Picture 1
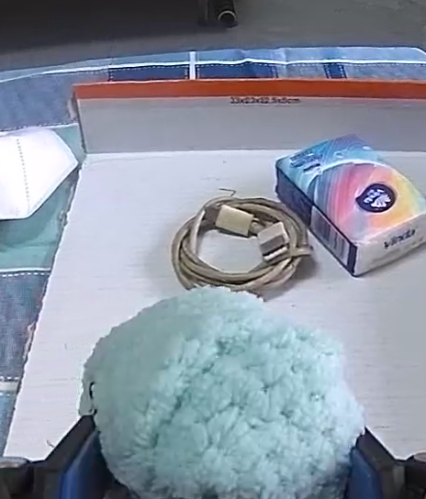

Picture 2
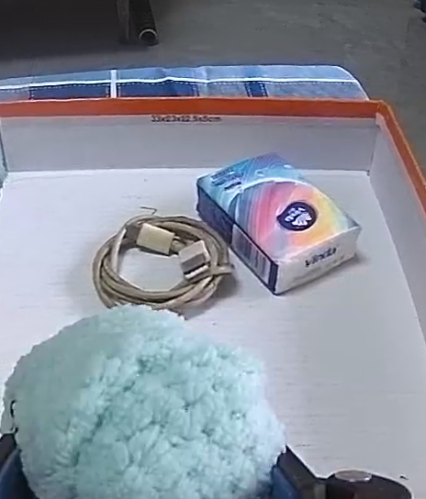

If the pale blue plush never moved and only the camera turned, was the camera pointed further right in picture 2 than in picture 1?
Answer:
yes
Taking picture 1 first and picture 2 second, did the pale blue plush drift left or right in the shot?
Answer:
left
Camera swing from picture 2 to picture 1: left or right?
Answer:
left
